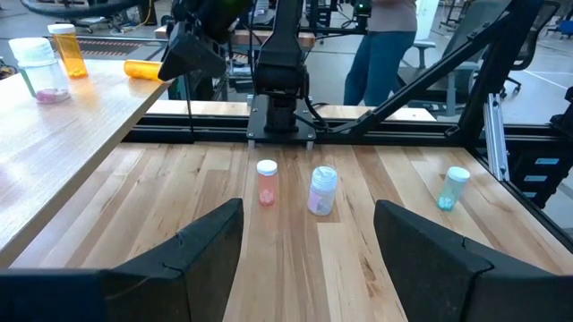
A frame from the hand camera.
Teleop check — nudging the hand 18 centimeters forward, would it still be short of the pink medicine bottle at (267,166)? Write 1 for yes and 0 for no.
1
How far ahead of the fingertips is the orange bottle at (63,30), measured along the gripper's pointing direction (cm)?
28.2
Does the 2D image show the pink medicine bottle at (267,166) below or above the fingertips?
above
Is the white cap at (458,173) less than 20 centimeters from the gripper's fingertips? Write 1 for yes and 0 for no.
0
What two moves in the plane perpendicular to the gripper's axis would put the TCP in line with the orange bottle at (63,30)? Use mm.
left 283 / up 88
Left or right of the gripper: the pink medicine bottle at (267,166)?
left
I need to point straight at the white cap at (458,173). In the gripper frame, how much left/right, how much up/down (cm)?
right 21.5 / down 8.8
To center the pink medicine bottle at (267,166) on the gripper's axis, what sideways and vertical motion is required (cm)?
left 3.9 / down 7.7
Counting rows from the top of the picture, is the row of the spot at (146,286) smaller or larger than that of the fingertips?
larger
